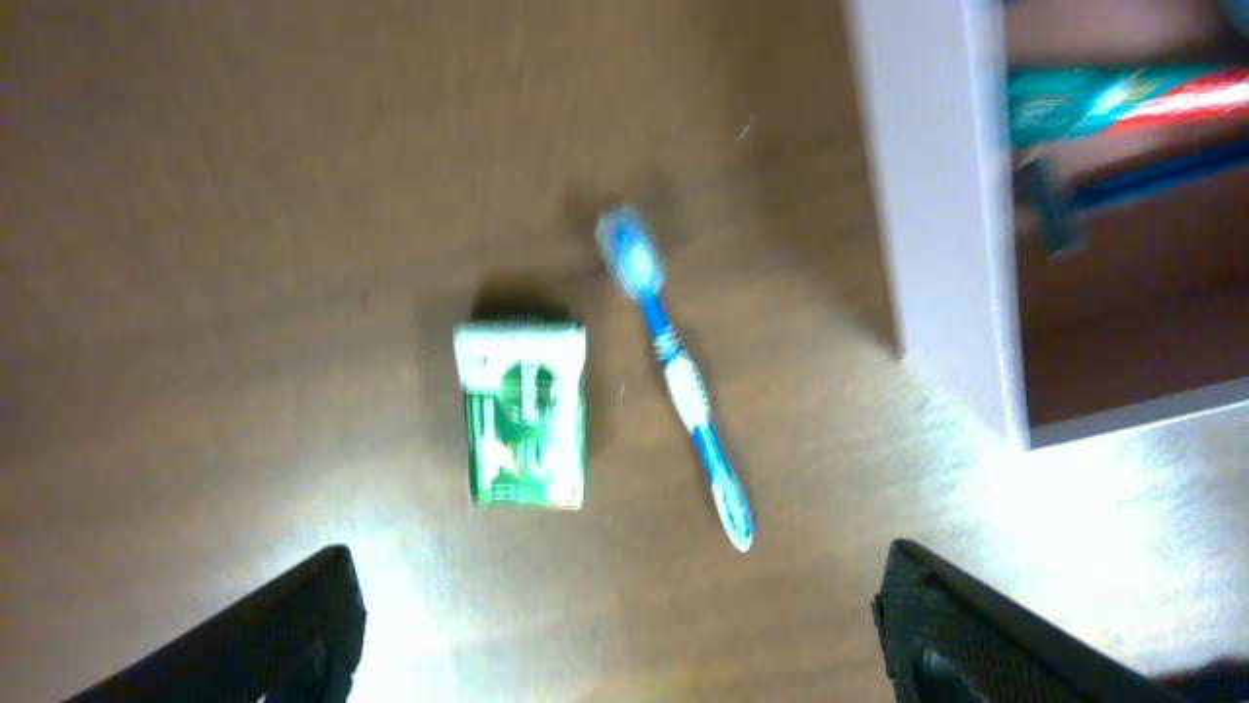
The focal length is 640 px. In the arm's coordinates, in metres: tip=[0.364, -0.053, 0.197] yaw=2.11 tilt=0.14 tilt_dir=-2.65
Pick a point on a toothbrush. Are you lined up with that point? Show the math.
Toothbrush: pixel (631, 254)
Spot straight below the gripper: (622, 288)
Gap right in the image ≈ 0.003 m
Gap up in the image ≈ 0.017 m
Image right, in the arm's axes = (cos(yaw), sin(yaw)) = (cos(2.11), sin(2.11)) = (-0.513, 0.858)
Image up, in the arm's axes = (-sin(yaw), cos(yaw)) = (-0.858, -0.513)
Move = gap right * image right + gap up * image up = 0.003 * (-0.513, 0.858) + 0.017 * (-0.858, -0.513) = (-0.016, -0.006) m
Goal = tip + move = (0.364, -0.053) + (-0.016, -0.006) = (0.348, -0.059) m
Length of the move = sqrt((-0.016)^2 + (-0.006)^2) = 0.017 m
Lined up (within 0.02 m)? 0.017 < 0.02, so yes
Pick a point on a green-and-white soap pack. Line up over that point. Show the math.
Green-and-white soap pack: pixel (518, 358)
Spot straight below the gripper: (622, 288)
Gap right in the image ≈ -0.045 m
Gap up in the image ≈ -0.027 m
Image right, in the arm's axes = (cos(yaw), sin(yaw)) = (cos(2.11), sin(2.11)) = (-0.513, 0.858)
Image up, in the arm's axes = (-sin(yaw), cos(yaw)) = (-0.858, -0.513)
Move = gap right * image right + gap up * image up = -0.045 * (-0.513, 0.858) + (-0.027) * (-0.858, -0.513) = (0.046, -0.025) m
Goal = tip + move = (0.364, -0.053) + (0.046, -0.025) = (0.410, -0.078) m
Length of the move = sqrt(0.046^2 + (-0.025)^2) = 0.052 m
Lined up to begin with (within 0.02 m)? 0.052 >= 0.02, so no
